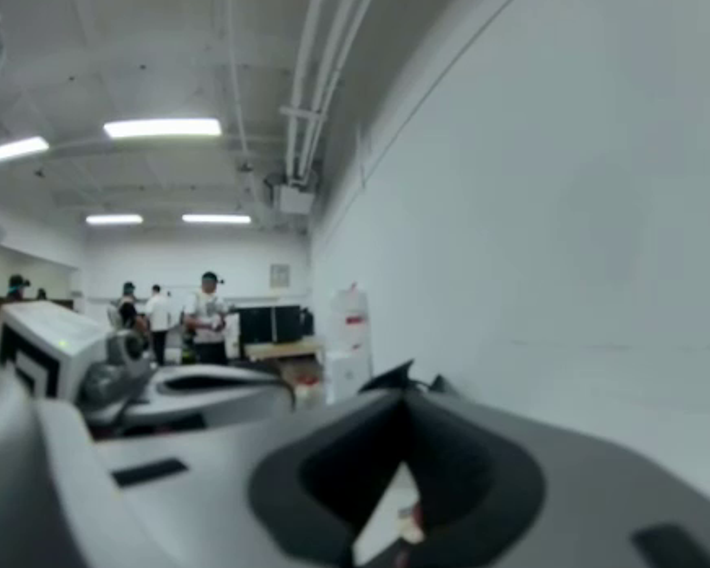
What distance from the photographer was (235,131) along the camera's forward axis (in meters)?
3.150

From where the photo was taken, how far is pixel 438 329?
0.974 m

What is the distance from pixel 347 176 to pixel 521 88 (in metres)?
2.146

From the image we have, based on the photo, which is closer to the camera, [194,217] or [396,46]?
[396,46]

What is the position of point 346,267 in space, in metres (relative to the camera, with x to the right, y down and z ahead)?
(-0.097, -0.172, 2.595)

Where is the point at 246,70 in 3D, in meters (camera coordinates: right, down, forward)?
(-1.309, -2.309, 2.120)

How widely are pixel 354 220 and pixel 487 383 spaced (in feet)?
6.093

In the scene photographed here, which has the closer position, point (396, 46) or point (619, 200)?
point (619, 200)

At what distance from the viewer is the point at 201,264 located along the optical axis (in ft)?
18.587

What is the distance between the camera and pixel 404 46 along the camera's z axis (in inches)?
45.42

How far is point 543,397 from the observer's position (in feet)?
1.605

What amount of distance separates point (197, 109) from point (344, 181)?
7.689 feet

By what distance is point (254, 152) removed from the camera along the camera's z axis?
3.415 m

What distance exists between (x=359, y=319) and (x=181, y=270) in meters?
5.629

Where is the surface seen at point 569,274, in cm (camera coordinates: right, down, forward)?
(48.4, -1.7, 42.5)

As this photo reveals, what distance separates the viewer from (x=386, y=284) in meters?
1.517

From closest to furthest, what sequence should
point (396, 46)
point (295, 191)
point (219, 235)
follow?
point (396, 46) → point (295, 191) → point (219, 235)

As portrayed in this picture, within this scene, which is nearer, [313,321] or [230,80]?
[230,80]

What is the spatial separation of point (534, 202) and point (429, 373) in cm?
85.0

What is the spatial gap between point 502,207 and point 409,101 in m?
0.963

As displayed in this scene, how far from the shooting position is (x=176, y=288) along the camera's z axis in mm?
5455

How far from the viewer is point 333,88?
1535mm

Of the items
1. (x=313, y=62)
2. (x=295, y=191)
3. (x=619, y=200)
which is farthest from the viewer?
(x=295, y=191)
